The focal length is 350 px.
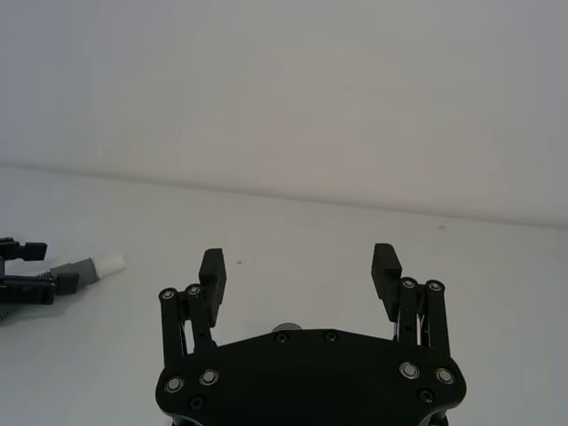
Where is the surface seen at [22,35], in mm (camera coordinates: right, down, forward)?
(-346, -233, 456)

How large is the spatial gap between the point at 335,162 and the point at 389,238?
0.406ft

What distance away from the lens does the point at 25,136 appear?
541 mm

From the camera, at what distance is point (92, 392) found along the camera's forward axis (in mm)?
248

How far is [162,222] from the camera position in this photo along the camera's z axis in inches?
17.05

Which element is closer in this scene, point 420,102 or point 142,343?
point 142,343

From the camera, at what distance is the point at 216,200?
1.600 ft

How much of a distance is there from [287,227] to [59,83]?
0.379 m

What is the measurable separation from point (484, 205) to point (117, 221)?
1.557ft

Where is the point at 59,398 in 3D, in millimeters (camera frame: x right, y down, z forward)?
(-158, 131, 242)

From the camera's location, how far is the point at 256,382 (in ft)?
0.338

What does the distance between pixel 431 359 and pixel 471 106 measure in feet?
1.243

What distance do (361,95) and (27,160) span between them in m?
0.537

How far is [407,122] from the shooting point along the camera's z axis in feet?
1.388

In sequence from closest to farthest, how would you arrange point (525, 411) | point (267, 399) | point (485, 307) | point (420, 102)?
point (267, 399)
point (525, 411)
point (485, 307)
point (420, 102)

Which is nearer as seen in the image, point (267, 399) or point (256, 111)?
point (267, 399)

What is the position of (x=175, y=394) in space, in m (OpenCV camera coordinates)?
(-0.032, 0.054, 0.102)

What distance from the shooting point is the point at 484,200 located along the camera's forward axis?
456mm

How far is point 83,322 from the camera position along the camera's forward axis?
296 millimetres

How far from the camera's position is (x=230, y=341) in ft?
0.957

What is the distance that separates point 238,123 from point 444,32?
0.862 ft

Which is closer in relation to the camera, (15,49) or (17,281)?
(17,281)

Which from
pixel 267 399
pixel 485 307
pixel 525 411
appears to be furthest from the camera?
pixel 485 307
